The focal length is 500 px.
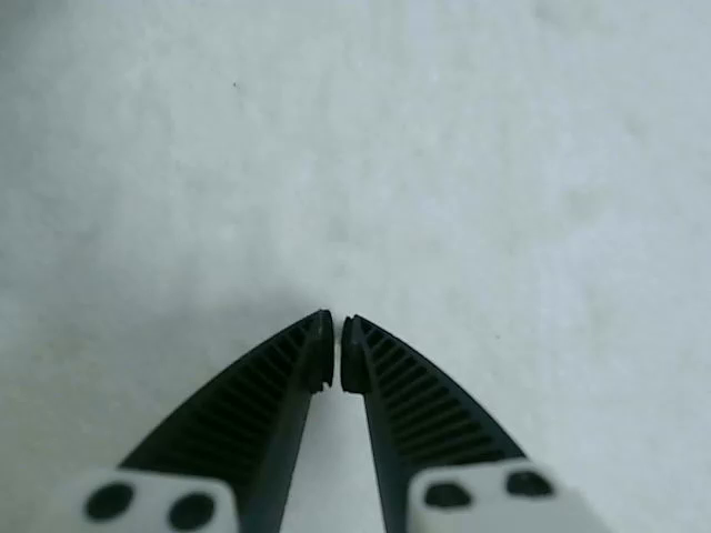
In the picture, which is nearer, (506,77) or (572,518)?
(572,518)

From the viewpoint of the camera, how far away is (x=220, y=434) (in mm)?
91

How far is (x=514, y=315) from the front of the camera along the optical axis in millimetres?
142

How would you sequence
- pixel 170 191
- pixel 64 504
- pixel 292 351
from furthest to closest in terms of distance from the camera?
pixel 170 191
pixel 292 351
pixel 64 504

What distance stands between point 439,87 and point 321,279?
66 millimetres

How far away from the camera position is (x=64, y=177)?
0.137 metres

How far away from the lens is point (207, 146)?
0.462ft

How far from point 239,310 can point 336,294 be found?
0.027m

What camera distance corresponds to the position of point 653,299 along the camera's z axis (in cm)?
14.6

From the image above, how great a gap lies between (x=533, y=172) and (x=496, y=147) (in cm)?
1.3

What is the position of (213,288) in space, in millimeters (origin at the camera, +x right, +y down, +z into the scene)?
(-42, 6, 138)

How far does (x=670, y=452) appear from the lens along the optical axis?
142mm

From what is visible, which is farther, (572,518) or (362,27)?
(362,27)

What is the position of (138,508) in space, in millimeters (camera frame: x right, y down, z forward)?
(-32, 34, 71)

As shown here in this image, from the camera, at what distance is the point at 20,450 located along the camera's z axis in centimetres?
13.0

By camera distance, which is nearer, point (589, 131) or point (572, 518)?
point (572, 518)

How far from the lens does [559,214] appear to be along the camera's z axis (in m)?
0.146

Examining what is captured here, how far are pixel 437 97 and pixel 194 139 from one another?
70 millimetres

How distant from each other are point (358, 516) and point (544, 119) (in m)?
0.124

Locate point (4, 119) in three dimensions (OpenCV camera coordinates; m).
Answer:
(-0.099, -0.041, 0.138)

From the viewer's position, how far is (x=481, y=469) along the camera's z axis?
0.267ft

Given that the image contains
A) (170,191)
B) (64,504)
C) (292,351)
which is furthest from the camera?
(170,191)
